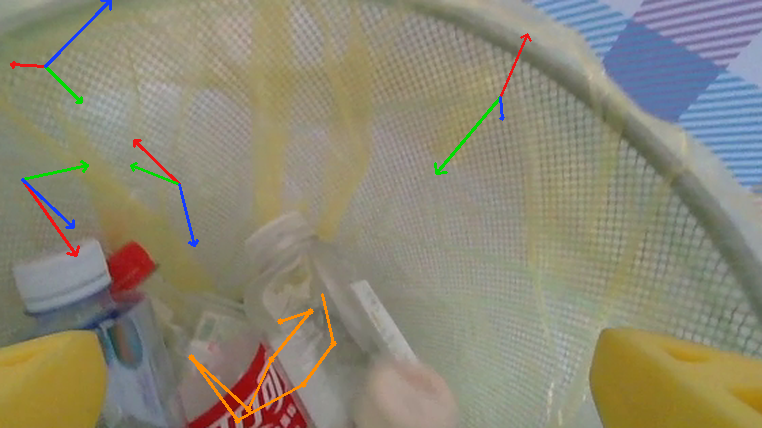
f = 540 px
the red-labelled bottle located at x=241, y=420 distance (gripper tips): 19 centimeters
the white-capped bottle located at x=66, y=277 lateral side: Left
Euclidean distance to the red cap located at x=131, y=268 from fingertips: 19 centimeters
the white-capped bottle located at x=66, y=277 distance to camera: 20 centimeters
